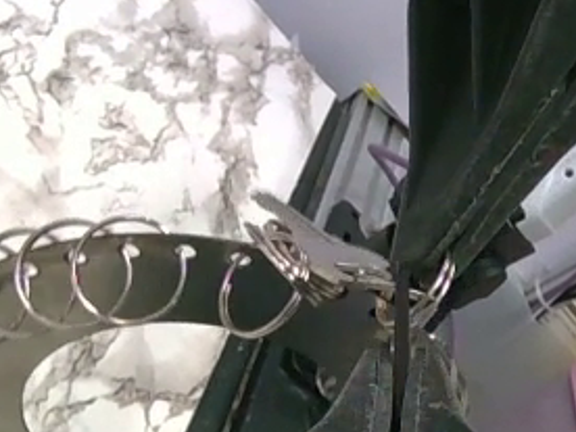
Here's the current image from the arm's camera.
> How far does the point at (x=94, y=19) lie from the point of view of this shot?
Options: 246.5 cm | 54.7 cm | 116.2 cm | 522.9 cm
54.7 cm
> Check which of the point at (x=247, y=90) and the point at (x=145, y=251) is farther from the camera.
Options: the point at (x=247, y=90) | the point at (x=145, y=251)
the point at (x=247, y=90)
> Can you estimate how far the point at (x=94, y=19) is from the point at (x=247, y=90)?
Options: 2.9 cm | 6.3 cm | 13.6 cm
13.6 cm
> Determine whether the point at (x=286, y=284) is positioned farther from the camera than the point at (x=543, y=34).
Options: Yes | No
Yes
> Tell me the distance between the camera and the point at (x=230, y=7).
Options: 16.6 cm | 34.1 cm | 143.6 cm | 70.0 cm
70.0 cm
